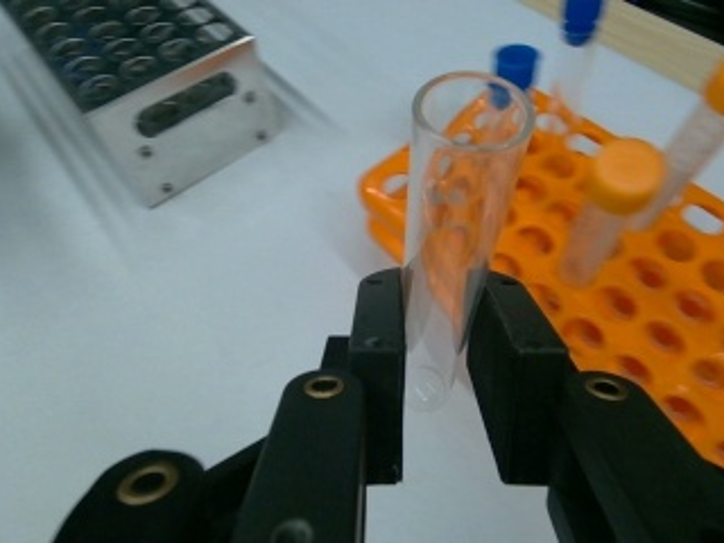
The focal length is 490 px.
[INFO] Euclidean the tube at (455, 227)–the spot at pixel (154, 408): 9 inches
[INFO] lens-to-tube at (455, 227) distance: 3 inches
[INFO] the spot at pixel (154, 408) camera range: 10 inches
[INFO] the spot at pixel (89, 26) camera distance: 12 inches
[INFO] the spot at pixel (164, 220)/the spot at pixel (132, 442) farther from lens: the spot at pixel (164, 220)
